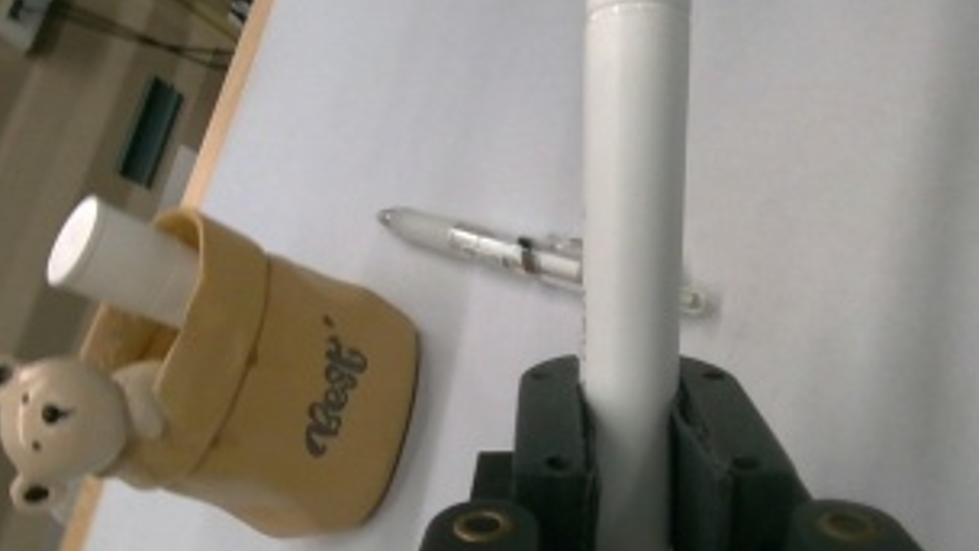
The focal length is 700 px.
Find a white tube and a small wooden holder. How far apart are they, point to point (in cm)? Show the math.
White tube: at (632, 233), depth ≈ 8.3 cm
Small wooden holder: at (275, 404), depth ≈ 18.8 cm
Difference across the image ≈ 8.7 cm
Depth difference = 18.8 - 8.3 = 10.5 cm
Straight-line distance = sqrt(difference across the image^2 + depth difference^2) = sqrt(8.7^2 + 10.5^2) = 13.6 cm
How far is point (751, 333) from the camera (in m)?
0.163
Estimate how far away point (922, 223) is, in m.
0.146
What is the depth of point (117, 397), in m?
0.160
